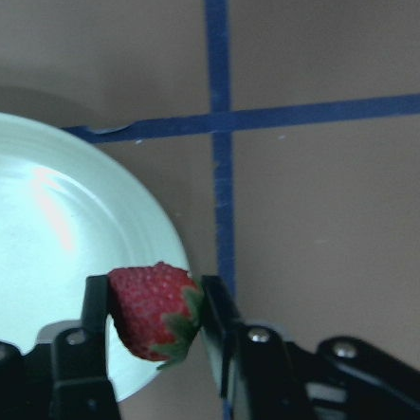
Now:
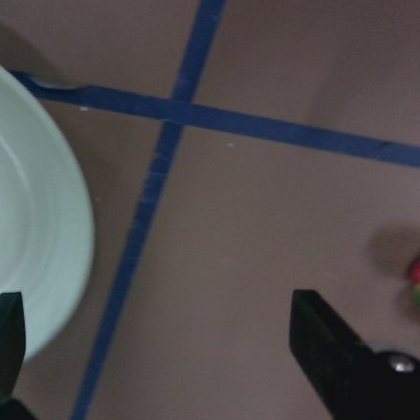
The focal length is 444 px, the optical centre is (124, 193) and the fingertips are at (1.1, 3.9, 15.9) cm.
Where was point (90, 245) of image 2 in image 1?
[183, 255]
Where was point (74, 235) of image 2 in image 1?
[169, 250]
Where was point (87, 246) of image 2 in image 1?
[181, 257]
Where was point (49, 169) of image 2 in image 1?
[126, 200]
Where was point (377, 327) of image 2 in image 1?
out of view
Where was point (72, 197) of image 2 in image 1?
[154, 219]
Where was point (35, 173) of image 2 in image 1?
[118, 206]
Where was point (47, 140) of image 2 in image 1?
[118, 177]
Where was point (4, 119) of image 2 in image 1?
[78, 169]
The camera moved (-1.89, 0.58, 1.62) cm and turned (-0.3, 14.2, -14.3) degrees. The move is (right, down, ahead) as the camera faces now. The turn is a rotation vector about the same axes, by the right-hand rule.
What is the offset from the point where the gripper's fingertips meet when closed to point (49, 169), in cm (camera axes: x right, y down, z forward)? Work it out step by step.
Match in image 1: (126, 200)
Lens distortion: small
With the camera's turn undone = (126, 200) rotated by (0.3, -14.2, 14.3) degrees = (13, 184)
Disparity in x = 13 - 49 = -36 px
Pixels from centre = 13 - 124 = -111 px
Depth = (focal length · move right - pixels from centre · move ahead) / disparity = (444 · (-1.89) - (-111) · 1.62) / (-36) = (-839.16 - (-179.82)) / (-36) = -659.34 / (-36) = 18.3 cm
Right of the camera = (x - centre x) · depth / focal length = (49 - 124) · 18.3 / 444 = -3.1 cm
Down from the camera = (y - centre y) · depth / focal length = (169 - 193) · 18.3 / 444 = -1.0 cm
Offset = (right, down, depth) - fingertips = (-3.1, -1.0, 18.3) - (1.1, 3.9, 15.9) = (-4.2, -4.9, 2.4) cm
If I closed now, would that point be between the fingertips? no
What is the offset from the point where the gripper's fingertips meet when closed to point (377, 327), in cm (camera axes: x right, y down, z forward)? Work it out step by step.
Match in image 1: out of view, so can't triangulate
Estimated depth ≈ 26.1 cm
Right of the camera = (x - centre x) · depth / focal length = (377 - 124) · 26.1 / 444 = 14.9 cm
Down from the camera = (y - centre y) · depth / focal length = (327 - 193) · 26.1 / 444 = 7.9 cm
Offset = (right, down, depth) - fingertips = (14.9, 7.9, 26.1) - (1.1, 3.9, 15.9) = (13.8, 4.0, 10.2) cm
If I closed now, would that point be between the fingertips? no
